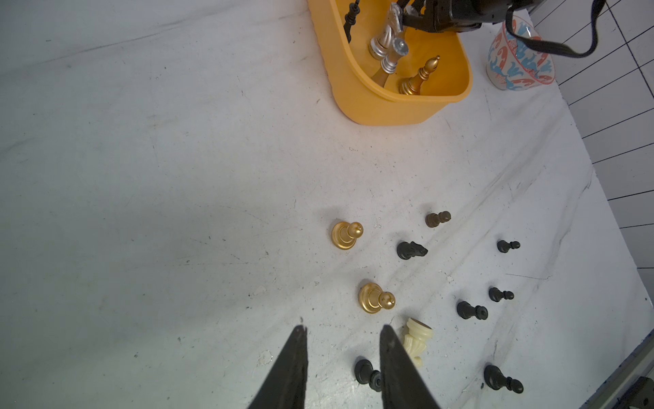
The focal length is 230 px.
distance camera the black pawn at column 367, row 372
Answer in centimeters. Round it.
Somewhere near 19 cm.

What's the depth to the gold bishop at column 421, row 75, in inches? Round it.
The gold bishop at column 421, row 75 sits about 11 in away.

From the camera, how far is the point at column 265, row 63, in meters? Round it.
Maybe 0.24 m.

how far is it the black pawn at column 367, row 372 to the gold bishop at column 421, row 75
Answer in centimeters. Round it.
The distance is about 30 cm.

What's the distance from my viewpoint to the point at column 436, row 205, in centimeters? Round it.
About 28 cm from the camera.

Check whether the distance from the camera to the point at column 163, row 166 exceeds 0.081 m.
yes

